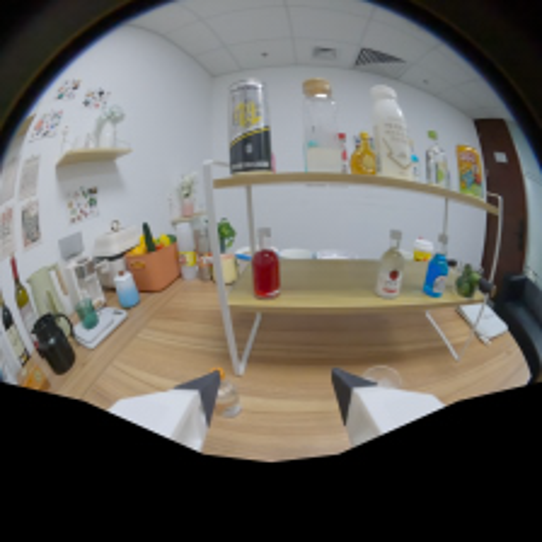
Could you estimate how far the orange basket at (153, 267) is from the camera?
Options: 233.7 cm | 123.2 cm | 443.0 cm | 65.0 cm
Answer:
65.0 cm
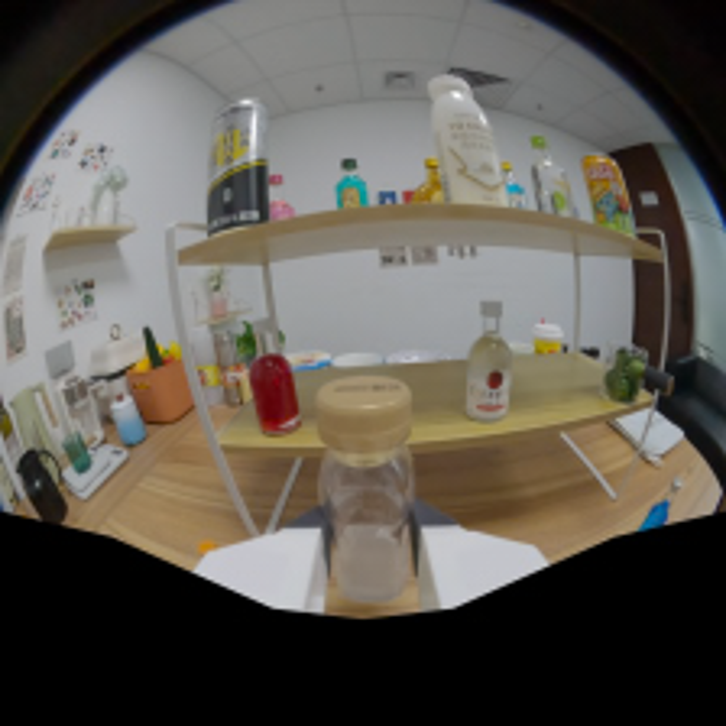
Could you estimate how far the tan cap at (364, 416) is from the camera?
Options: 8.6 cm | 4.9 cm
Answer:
8.6 cm
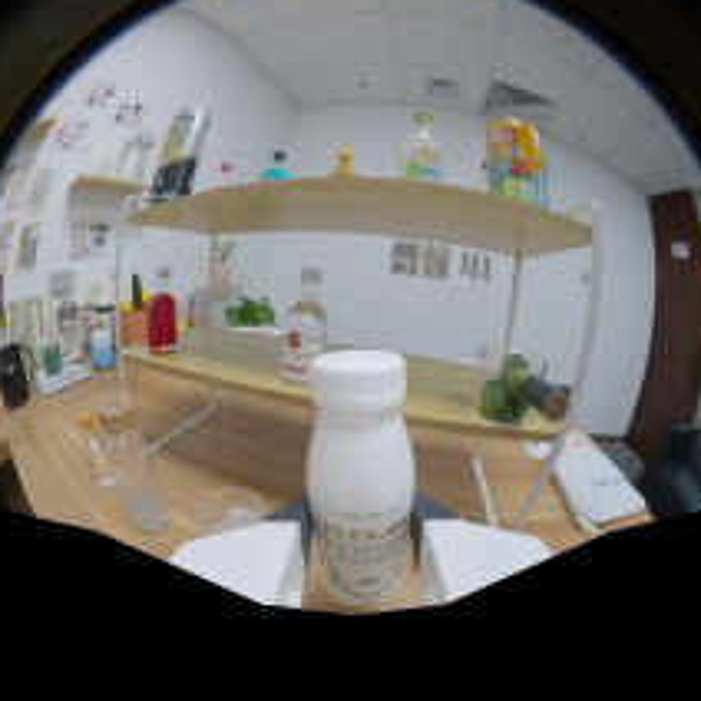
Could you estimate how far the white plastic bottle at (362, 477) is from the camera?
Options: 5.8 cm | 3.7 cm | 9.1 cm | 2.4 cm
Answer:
9.1 cm
